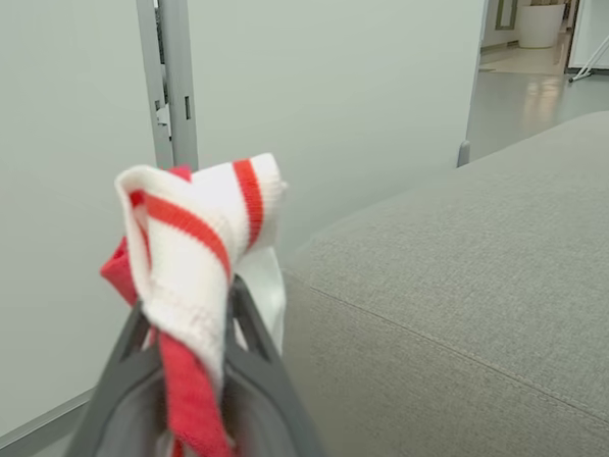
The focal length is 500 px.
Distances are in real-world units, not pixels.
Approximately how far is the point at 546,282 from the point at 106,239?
51.9cm

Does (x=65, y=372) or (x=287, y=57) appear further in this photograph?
(x=287, y=57)

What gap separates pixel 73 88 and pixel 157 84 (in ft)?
0.429

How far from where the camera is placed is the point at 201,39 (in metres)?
0.724

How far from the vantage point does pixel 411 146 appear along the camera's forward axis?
1248 millimetres

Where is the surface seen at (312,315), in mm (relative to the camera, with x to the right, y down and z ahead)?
(8, 92, 540)

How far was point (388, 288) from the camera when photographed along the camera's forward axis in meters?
0.524

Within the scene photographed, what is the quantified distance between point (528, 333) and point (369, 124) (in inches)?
27.93

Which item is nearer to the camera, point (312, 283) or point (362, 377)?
point (362, 377)

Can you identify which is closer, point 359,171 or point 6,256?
point 6,256

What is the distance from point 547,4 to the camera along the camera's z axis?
4.538m

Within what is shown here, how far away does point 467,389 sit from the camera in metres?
0.441

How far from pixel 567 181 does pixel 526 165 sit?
0.081m

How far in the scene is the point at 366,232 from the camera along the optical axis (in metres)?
0.619

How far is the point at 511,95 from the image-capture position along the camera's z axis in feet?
10.437

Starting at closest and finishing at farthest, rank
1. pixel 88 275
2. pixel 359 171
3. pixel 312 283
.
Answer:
1. pixel 312 283
2. pixel 88 275
3. pixel 359 171

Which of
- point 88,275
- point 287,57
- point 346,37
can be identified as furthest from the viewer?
point 346,37

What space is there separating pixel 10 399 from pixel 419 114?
1.028 meters

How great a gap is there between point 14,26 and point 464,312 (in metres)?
0.555

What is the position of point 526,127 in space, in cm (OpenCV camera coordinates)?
(94.7, -43.8, 249.3)

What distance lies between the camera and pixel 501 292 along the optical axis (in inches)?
19.74

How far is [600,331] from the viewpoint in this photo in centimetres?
44.8

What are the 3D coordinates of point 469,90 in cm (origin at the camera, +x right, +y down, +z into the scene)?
(39.7, -34.1, 139.0)
